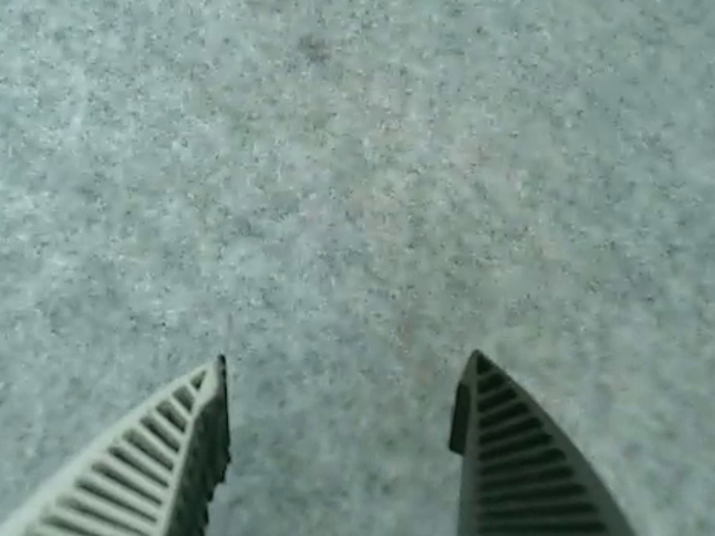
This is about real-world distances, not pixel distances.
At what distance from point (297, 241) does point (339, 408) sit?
0.043 metres

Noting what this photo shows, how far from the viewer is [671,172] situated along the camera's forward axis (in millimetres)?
230

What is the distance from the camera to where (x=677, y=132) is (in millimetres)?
237

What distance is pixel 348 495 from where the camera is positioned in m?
0.160

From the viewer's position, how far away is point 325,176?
7.28 inches

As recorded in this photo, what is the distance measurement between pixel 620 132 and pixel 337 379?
0.128 metres

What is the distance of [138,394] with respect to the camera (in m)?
0.150

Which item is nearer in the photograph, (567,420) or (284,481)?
(284,481)

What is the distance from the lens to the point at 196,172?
172mm

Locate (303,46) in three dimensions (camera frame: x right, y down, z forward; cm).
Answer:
(-1.5, -6.2, 19.6)

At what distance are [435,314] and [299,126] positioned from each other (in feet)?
0.204

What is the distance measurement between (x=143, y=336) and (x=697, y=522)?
0.508 feet

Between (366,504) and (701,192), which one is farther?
(701,192)

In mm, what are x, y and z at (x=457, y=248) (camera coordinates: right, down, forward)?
(27, -5, 192)

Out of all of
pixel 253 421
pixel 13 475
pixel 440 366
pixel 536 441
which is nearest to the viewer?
pixel 536 441

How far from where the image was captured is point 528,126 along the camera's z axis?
21.6cm

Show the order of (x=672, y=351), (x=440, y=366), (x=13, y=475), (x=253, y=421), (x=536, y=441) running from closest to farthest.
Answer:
(x=536, y=441) → (x=13, y=475) → (x=253, y=421) → (x=440, y=366) → (x=672, y=351)

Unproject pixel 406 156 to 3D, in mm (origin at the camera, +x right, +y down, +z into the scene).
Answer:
(14, -31, 196)

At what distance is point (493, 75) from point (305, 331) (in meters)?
0.104

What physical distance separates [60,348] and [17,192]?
0.038 meters

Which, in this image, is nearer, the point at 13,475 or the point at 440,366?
the point at 13,475

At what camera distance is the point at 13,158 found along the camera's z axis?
15.7 centimetres

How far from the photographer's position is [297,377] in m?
0.164
